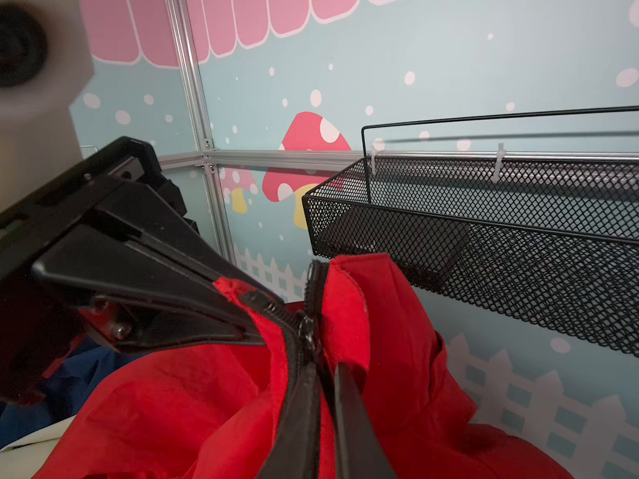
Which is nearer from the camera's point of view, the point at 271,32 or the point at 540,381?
the point at 540,381

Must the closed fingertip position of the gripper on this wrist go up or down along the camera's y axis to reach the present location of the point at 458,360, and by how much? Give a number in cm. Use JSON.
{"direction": "down", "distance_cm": 15.0}

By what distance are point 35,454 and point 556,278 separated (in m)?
0.575

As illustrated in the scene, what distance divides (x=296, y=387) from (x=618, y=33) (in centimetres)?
41.3

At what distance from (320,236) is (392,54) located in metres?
0.277

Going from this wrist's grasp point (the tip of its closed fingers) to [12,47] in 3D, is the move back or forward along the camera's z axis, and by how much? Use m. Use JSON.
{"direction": "back", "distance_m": 0.036}

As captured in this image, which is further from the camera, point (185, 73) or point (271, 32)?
point (185, 73)

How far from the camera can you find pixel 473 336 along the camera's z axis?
1.443ft

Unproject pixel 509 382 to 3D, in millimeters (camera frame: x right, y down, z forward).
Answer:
(305, 213, 425)

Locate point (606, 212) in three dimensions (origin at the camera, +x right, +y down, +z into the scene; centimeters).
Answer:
(30.4, -2.6, 27.2)

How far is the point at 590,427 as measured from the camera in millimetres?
368

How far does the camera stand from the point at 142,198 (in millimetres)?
115

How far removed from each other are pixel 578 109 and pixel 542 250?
0.666 feet

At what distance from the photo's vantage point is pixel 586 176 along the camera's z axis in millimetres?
268

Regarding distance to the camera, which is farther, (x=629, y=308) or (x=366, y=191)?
(x=366, y=191)

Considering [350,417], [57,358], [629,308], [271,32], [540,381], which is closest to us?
[350,417]

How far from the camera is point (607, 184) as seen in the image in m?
0.261

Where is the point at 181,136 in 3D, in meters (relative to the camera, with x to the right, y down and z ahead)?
(-0.359, -0.253, 0.708)

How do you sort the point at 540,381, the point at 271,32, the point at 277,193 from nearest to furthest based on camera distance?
1. the point at 540,381
2. the point at 271,32
3. the point at 277,193

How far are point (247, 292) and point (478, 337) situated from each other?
45.9 centimetres

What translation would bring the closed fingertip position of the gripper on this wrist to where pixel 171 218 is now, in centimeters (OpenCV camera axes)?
(-6.7, -5.6, 2.0)

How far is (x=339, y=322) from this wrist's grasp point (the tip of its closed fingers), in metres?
0.021

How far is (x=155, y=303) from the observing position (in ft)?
0.343

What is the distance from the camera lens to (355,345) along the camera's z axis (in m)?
0.104

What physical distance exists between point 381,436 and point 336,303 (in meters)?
0.060

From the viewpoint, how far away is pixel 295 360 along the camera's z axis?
0.106 metres

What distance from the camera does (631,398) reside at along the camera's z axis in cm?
32.9
